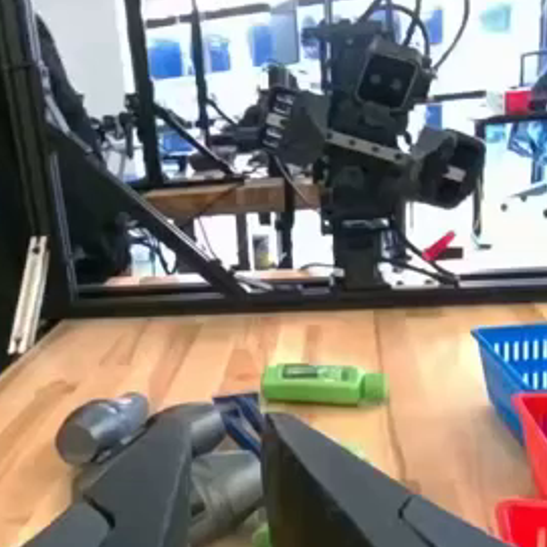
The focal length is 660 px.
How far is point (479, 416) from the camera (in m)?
0.484
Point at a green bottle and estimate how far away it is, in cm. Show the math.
Location: (293, 382)
Edges: (263, 381), (386, 387)
Span in the image = sqrt((386 - 263)**2 + (387 - 381)**2) = 123 px
Physical span ~ 9.7 cm
Distance from the camera = focal length * physical span / span in the image = 660 * 9.7 / 123 = 52.0 cm
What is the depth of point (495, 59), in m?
3.529
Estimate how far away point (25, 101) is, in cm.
74.9
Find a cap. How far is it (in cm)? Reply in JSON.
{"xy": [374, 380], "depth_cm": 52.4}
